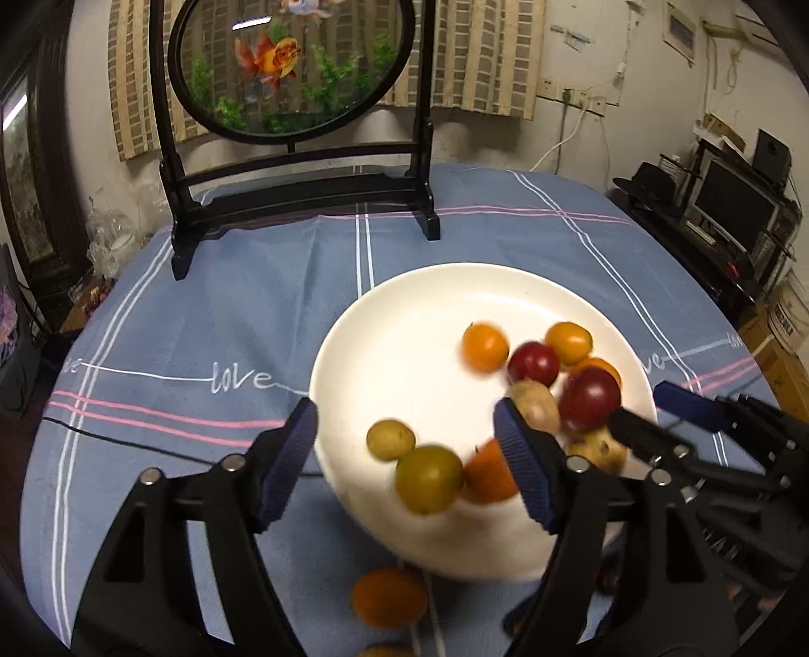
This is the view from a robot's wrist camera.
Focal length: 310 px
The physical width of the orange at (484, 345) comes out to 0.03 m.
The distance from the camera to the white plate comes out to 0.23 m.
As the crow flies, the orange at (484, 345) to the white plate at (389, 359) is 0.07 m.
